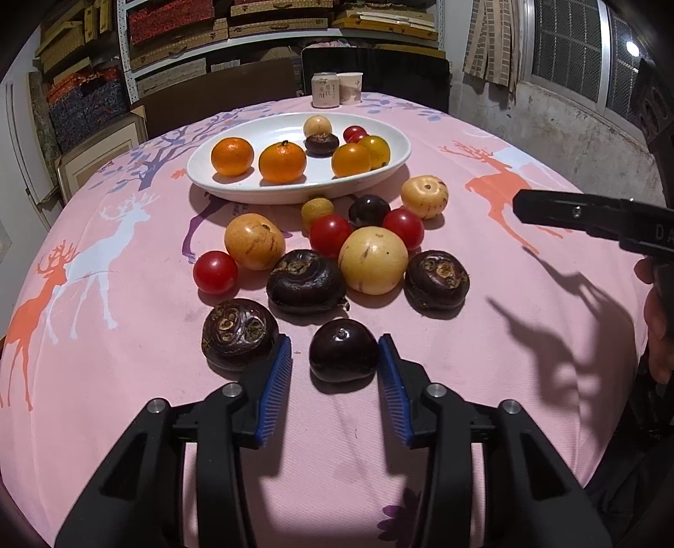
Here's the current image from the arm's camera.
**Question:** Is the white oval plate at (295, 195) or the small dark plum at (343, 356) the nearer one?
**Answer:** the small dark plum

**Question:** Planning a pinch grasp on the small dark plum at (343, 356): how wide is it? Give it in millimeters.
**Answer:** 31 mm

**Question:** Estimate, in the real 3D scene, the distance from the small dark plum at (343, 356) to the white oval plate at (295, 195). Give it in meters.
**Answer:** 0.133 m

